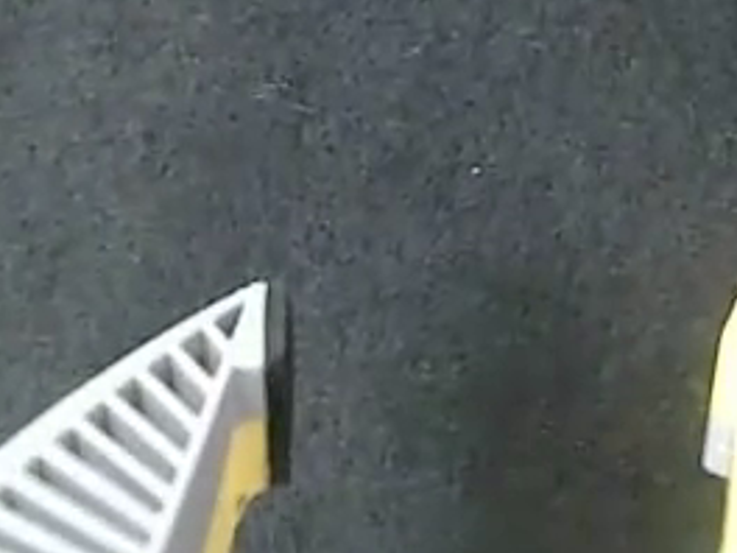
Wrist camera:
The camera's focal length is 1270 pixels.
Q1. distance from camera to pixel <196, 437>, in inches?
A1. About 4.2 inches.

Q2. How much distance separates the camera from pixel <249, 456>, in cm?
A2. I'd say 11.7 centimetres.

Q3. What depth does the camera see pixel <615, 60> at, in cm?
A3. The depth is 16.7 centimetres.

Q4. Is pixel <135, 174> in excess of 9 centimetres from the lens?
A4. yes

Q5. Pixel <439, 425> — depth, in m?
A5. Looks like 0.162 metres.

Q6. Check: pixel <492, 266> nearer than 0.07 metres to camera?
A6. no

